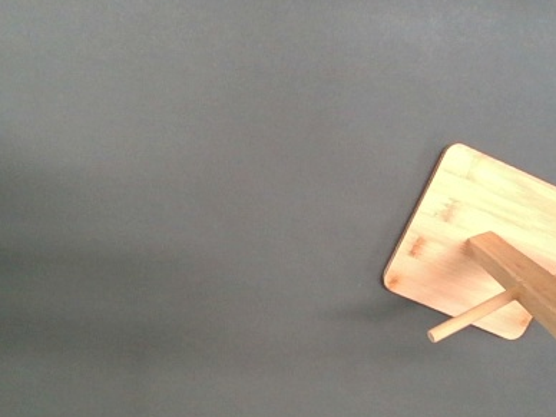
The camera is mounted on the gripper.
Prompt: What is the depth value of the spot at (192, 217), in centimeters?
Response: Approximately 56.3 cm.

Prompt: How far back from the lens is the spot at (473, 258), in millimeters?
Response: 547 mm from the camera.

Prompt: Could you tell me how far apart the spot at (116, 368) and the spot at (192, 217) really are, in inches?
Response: About 7.6 in.

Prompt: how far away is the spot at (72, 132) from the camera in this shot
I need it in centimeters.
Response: The spot at (72, 132) sits about 55.3 cm away.

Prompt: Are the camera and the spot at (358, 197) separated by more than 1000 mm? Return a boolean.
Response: false

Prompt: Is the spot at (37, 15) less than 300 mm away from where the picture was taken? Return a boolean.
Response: false

